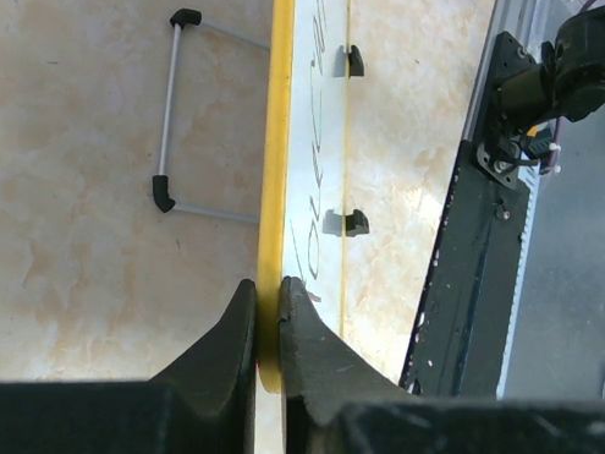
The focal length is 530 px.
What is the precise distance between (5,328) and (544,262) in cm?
55.2

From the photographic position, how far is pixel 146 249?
1.143 ft

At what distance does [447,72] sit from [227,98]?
0.948ft

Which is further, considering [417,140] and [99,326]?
[417,140]

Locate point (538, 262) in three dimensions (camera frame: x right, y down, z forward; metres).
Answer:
(0.265, 0.040, 0.611)

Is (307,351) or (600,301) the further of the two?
(600,301)

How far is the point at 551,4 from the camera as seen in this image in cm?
74.9

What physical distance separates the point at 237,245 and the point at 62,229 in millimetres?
124

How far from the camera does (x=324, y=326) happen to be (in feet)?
0.349

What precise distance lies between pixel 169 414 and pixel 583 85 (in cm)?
56.5

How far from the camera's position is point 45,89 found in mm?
327

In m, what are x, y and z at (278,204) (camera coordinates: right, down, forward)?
(-0.007, -0.006, 0.146)

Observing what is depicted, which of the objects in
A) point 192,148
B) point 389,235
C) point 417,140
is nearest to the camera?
point 192,148

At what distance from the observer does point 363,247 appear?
0.465m

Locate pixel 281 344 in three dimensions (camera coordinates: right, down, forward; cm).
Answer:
(-0.4, 2.2, 9.9)

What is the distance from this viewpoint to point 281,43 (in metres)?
0.154

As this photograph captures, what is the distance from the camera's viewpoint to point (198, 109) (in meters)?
0.389

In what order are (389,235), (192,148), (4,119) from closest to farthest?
(4,119) → (192,148) → (389,235)

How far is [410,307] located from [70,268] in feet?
0.974

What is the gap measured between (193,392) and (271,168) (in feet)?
0.283

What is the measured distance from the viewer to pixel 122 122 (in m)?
0.353

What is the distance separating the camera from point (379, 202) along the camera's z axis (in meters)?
0.486
